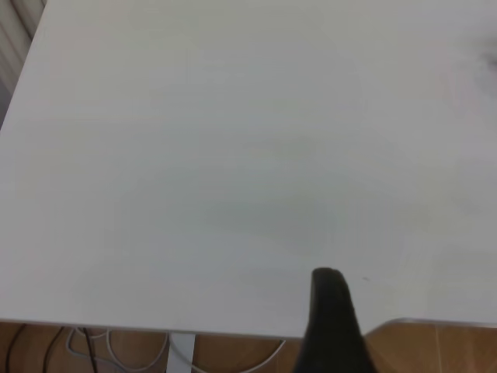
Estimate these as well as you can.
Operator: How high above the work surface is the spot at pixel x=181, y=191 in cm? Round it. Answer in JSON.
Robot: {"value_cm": 0}
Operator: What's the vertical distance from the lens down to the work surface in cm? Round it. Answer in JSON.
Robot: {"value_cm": 46}
